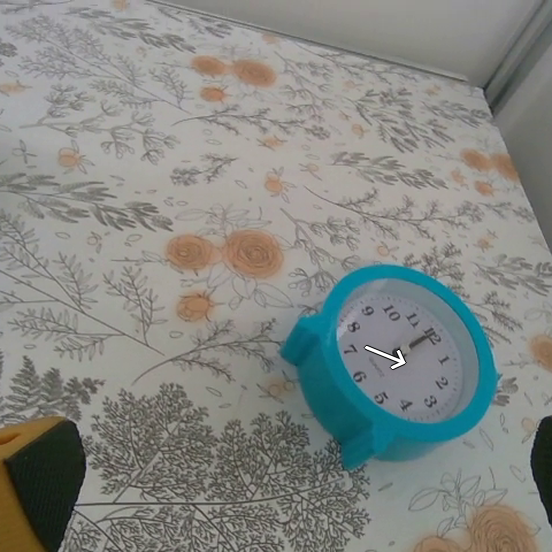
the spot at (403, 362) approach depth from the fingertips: 5.5in
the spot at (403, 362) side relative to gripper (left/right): Right
